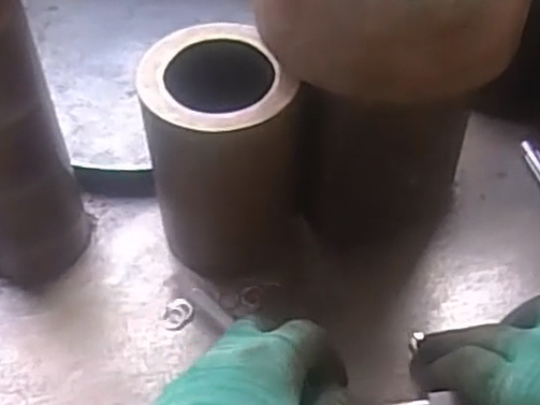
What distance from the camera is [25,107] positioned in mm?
412

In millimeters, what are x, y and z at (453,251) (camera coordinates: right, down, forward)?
(123, 33, 503)

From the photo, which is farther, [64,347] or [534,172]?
[534,172]

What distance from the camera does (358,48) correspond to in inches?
13.62

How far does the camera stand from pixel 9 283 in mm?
493

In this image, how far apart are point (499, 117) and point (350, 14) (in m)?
0.269

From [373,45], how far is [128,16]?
34.1 cm

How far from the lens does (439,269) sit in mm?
491

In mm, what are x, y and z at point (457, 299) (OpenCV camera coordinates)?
(119, 61, 474)

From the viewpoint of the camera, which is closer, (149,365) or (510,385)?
(510,385)

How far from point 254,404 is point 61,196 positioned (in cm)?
19.7

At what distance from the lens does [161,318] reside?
1.549 feet

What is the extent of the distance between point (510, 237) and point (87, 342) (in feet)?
0.924

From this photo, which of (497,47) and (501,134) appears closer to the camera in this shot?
(497,47)

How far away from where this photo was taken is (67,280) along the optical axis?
495mm

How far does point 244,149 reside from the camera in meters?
0.449

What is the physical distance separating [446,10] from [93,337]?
284 mm

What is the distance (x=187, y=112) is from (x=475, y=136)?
25.6cm

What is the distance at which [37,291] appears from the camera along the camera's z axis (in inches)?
19.31

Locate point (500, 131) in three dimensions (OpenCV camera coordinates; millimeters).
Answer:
(175, -54, 559)

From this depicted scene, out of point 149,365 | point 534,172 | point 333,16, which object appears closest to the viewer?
point 333,16

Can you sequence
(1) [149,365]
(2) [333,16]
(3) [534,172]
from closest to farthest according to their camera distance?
(2) [333,16] → (1) [149,365] → (3) [534,172]

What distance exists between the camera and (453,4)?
32.6cm
